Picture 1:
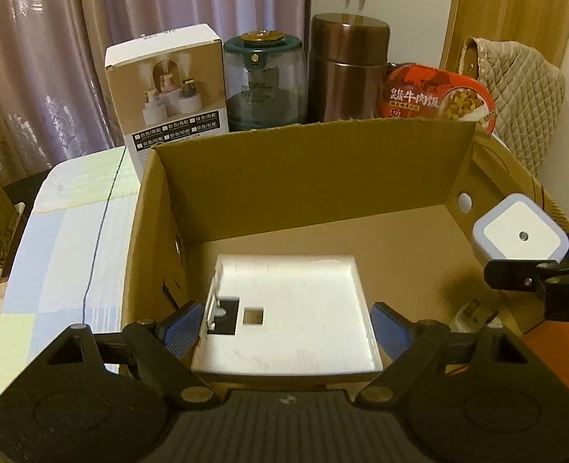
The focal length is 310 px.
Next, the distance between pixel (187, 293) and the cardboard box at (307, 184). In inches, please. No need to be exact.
6
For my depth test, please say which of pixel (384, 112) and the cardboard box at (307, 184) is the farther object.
pixel (384, 112)
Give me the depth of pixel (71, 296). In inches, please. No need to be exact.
11
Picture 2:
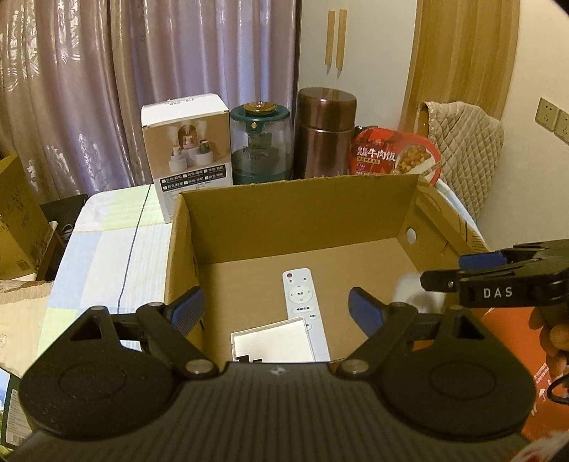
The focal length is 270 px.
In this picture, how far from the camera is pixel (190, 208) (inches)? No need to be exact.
12
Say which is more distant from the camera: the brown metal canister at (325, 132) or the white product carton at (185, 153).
brown metal canister
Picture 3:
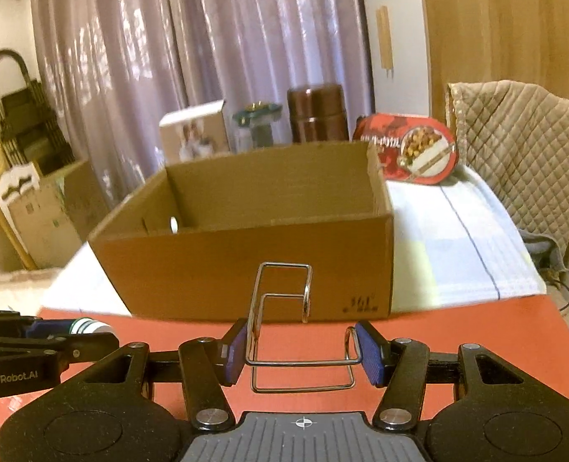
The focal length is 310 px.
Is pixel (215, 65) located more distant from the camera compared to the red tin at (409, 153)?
yes
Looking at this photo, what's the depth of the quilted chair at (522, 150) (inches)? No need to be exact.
21
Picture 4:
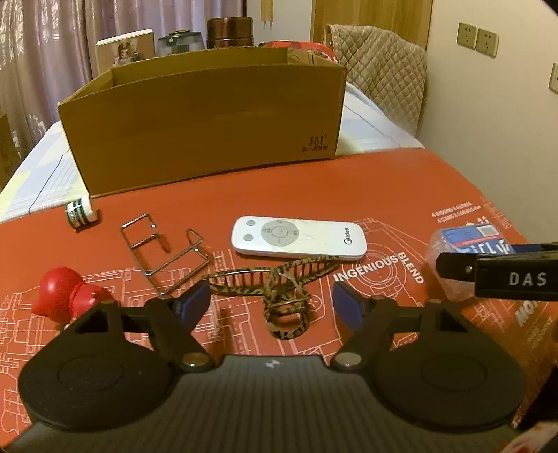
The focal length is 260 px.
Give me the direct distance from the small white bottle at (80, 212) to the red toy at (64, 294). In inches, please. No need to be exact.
5
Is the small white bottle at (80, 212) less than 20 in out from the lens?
yes
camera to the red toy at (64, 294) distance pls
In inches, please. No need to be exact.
5
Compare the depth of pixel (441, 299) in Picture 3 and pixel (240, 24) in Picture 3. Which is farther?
pixel (240, 24) in Picture 3
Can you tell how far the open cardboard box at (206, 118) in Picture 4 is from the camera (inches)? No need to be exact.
10
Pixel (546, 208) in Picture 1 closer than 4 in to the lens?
no
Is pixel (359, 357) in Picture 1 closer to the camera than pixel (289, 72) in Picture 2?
yes
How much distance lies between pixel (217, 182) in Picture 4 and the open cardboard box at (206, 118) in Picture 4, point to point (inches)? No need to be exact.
3
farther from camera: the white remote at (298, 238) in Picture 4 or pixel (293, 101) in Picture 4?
pixel (293, 101) in Picture 4
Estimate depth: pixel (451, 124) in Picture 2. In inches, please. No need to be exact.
21
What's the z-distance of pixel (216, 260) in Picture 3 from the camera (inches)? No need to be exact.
12
